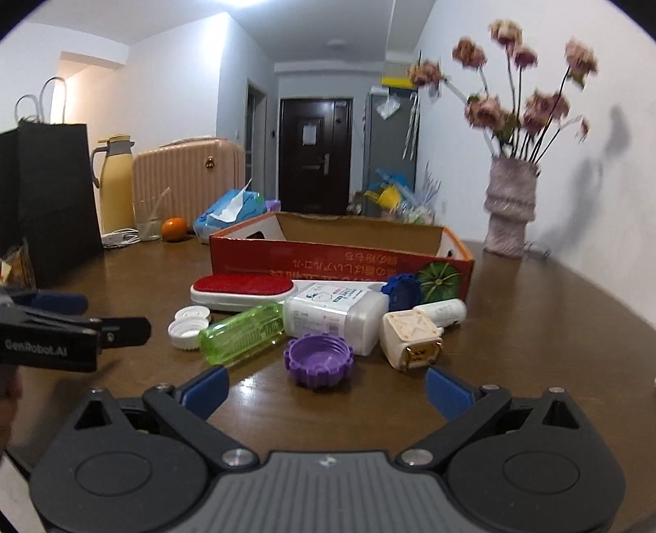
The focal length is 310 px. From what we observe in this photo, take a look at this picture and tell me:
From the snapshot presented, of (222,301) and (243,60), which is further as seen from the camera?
(243,60)

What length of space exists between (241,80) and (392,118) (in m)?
1.811

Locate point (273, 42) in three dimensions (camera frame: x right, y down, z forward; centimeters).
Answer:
(-72.7, -332.4, 291.2)

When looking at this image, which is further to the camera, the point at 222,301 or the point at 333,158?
the point at 333,158

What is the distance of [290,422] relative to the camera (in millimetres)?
193

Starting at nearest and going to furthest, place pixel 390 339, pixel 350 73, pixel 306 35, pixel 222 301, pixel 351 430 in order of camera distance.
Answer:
pixel 351 430 < pixel 390 339 < pixel 222 301 < pixel 306 35 < pixel 350 73

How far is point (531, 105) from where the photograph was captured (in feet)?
1.417

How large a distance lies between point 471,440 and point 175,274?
0.478 m

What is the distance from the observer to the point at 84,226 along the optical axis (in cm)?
51.2

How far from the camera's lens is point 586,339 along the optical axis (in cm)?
29.1

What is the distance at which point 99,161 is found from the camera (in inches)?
98.88

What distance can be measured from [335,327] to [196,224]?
1.554 feet

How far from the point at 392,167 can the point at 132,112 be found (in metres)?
2.984

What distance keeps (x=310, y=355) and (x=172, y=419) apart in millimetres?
182

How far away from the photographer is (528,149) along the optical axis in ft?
1.723

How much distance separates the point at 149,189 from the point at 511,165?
35.23 inches

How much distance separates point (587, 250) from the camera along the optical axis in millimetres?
539

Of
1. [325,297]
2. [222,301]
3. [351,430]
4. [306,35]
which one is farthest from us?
[306,35]

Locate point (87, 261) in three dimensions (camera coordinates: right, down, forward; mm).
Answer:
(-537, -76, 517)

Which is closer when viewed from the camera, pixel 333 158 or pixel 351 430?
pixel 351 430

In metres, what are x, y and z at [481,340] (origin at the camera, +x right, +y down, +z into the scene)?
(0.163, 0.047, 0.297)

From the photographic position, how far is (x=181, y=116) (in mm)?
2428

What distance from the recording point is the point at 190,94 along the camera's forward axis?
2341mm
